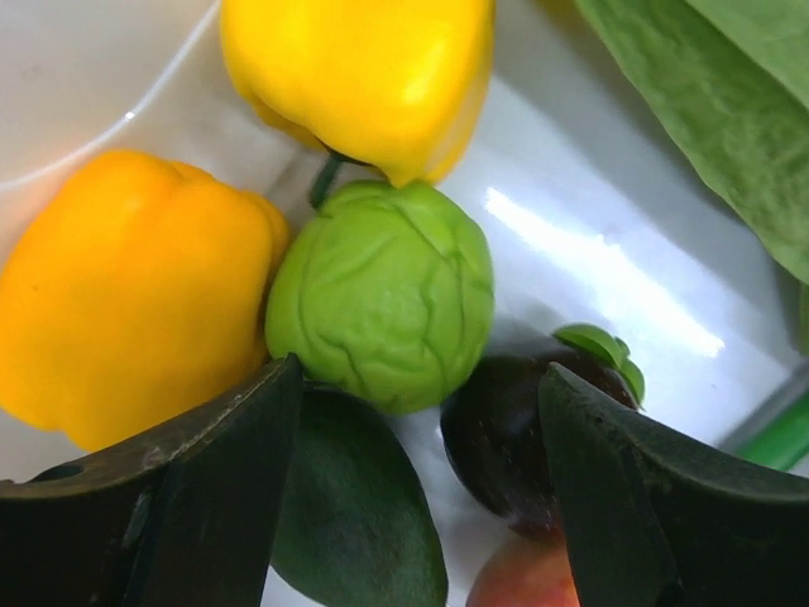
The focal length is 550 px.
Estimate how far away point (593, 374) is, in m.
0.170
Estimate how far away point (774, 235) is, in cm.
15.5
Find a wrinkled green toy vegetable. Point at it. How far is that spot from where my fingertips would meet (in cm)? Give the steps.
Where the fingertips would meet: at (417, 378), depth ≈ 14.9 cm
Wrinkled green toy vegetable: at (381, 302), depth ≈ 13.4 cm
Forward = object depth − fingertip depth = 13.4 − 14.9 = -1.5 cm
Right of the fingertips ≈ -0.9 cm
Down from the fingertips ≈ -2.0 cm
Total distance = √(forward² + right² + down²) = √((-1.5)² + (-0.9)² + (-2.0)²) = 2.7 cm
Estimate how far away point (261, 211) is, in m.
0.157
